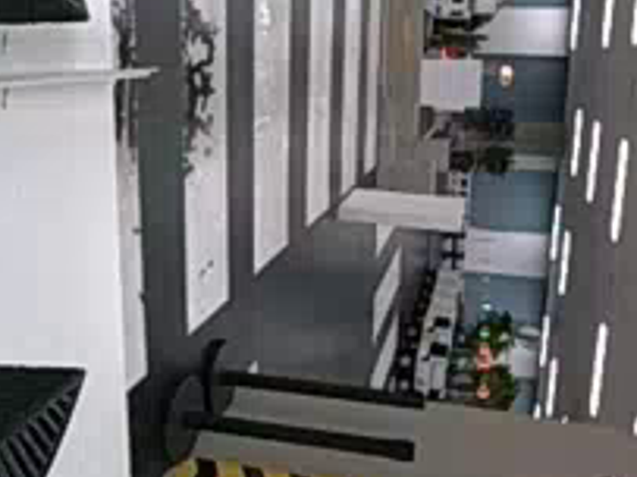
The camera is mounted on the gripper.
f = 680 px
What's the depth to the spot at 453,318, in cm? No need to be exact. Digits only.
1074
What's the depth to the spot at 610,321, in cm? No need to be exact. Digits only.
815
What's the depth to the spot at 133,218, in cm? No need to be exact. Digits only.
215
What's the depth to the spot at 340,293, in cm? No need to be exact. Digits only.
537
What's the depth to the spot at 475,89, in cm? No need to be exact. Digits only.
864
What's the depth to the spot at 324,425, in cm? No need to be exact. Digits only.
301
